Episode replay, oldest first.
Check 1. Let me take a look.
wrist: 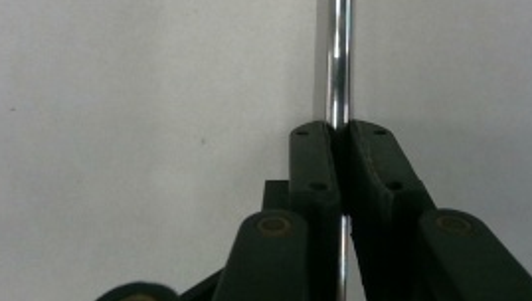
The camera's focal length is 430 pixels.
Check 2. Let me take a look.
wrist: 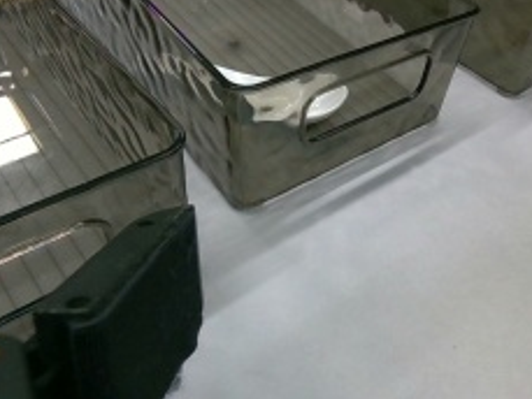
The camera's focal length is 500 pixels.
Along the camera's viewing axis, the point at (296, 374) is 20 cm out.
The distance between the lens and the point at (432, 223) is 25 cm.
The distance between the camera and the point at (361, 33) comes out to 34 cm.
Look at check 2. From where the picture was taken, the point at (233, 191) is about 25 cm away.
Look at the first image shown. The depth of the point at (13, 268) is 12 cm.
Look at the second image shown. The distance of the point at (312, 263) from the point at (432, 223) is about 7 cm.
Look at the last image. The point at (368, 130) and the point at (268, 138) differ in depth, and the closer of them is the point at (268, 138).
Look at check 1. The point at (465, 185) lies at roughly 11 cm from the camera.
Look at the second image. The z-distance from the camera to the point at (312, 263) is 24 cm.
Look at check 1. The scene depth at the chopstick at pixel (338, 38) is 10 cm.
